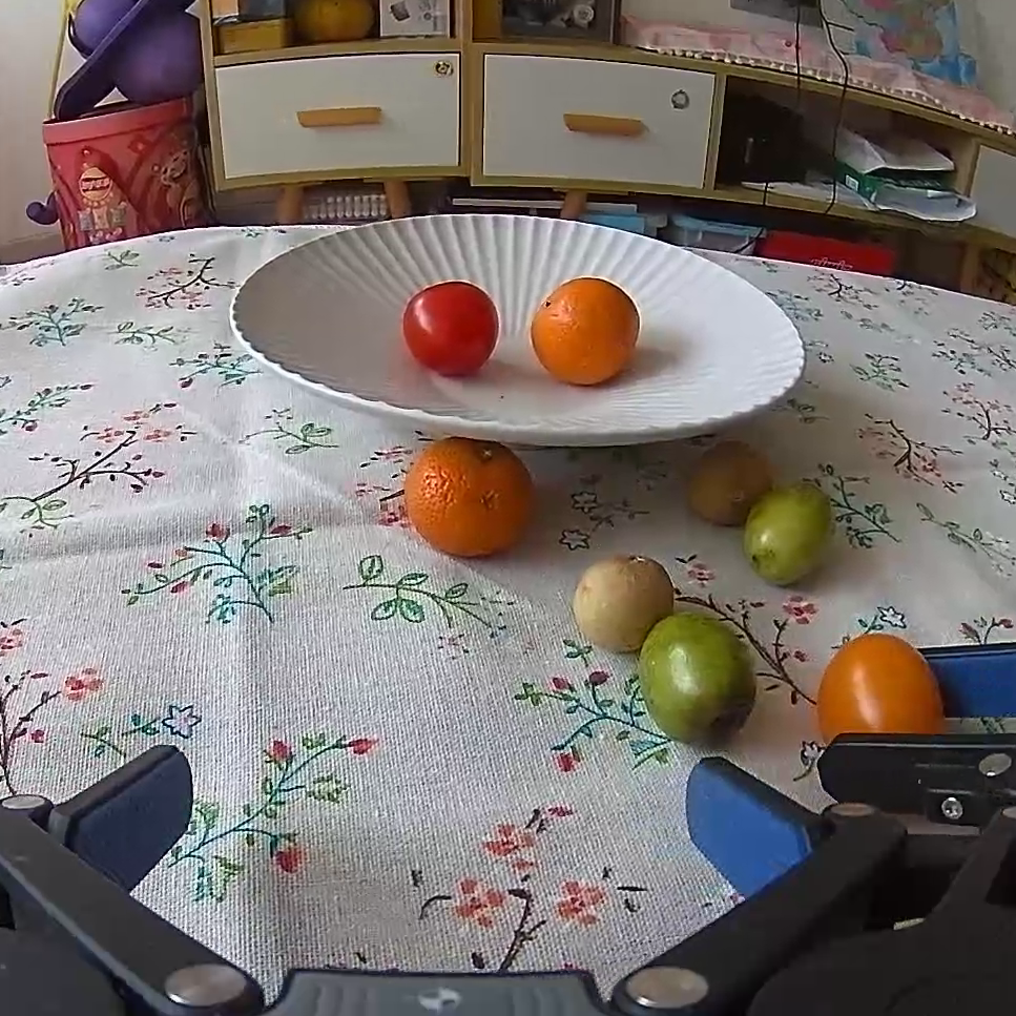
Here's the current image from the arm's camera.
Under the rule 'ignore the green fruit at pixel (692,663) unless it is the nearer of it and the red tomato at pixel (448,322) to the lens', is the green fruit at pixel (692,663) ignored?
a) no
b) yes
a
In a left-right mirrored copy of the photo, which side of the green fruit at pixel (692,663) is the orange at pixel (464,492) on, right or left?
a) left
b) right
b
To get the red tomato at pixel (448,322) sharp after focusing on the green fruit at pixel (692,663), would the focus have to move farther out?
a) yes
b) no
a
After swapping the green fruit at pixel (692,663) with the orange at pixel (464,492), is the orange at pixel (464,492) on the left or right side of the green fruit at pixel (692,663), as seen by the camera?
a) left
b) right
b
